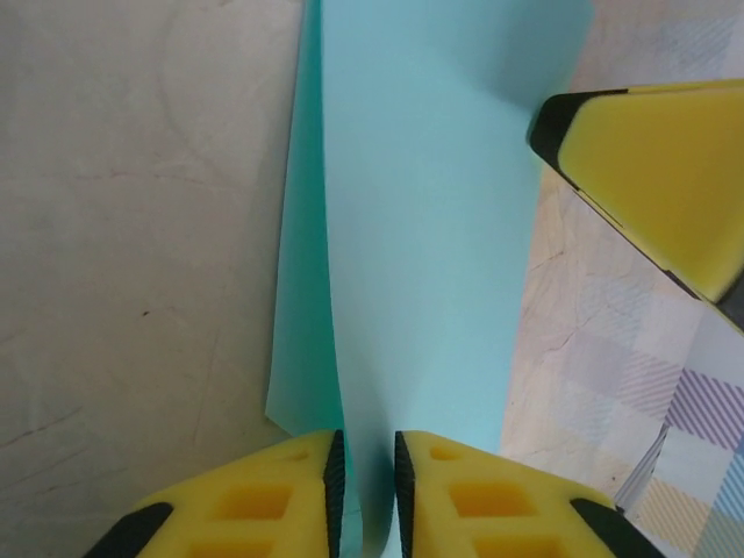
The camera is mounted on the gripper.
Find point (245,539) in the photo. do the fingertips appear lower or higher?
higher
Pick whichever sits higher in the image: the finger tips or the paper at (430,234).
the paper at (430,234)
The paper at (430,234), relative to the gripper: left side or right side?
right
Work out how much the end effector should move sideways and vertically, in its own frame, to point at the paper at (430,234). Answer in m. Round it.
right by 0.01 m / up by 0.04 m
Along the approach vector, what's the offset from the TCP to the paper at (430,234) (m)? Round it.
0.03 m
